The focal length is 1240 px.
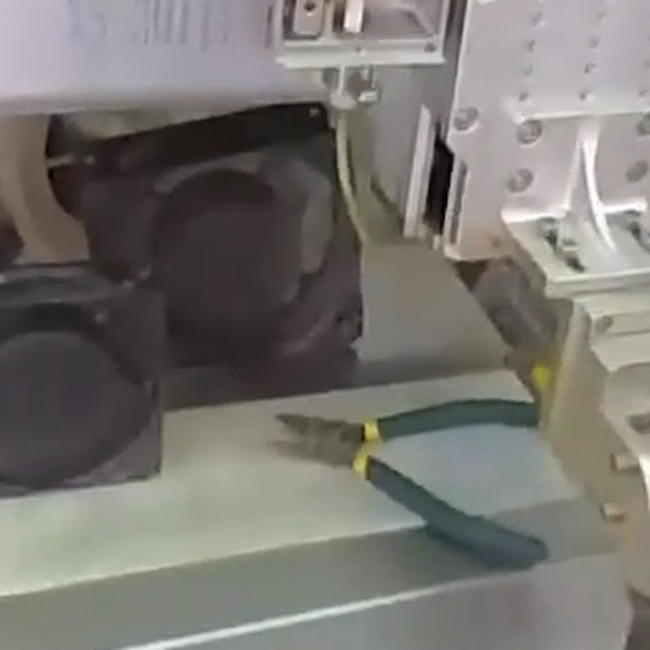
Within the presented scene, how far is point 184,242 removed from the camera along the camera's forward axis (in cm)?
60.0

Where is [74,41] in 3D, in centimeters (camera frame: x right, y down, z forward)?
(-9.3, -10.5, 45.5)

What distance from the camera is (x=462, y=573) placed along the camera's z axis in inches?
20.35

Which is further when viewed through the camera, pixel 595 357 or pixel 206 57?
pixel 206 57

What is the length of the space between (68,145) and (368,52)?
9.98 inches

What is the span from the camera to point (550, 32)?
0.42m

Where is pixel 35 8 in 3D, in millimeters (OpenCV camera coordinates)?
(-105, -115, 446)

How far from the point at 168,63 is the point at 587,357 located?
189 mm

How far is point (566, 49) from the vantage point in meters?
0.43

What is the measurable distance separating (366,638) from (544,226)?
22.7 centimetres

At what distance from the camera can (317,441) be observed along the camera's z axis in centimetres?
54.4

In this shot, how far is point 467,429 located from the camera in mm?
573

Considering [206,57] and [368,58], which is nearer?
[368,58]

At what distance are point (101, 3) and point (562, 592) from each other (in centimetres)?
31.8

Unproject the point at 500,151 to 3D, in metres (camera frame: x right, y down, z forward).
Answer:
(0.063, -0.062, 0.440)

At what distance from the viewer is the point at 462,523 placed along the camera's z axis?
20.32 inches

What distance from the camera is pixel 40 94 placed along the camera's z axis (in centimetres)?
45.9

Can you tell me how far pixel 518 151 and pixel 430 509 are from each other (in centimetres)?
16.2

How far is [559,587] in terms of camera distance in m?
0.56

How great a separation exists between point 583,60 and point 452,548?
20.7 centimetres
